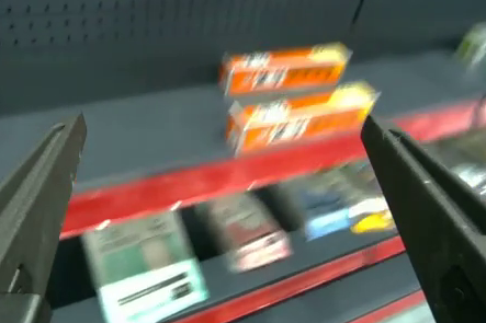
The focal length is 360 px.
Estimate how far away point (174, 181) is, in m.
0.38
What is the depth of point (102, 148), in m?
0.39
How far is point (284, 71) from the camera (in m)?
0.50
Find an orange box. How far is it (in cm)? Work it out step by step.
Position in the image: (301, 68)
Opposite edges: (283, 50), (288, 89)
Size in the image = sqrt((288 - 283)^2 + (89 - 50)^2) = 39 px
Actual size: about 5.6 cm
Depth = focal length * actual size / size in the image = 360 * 5.6 / 39 = 51.7 cm
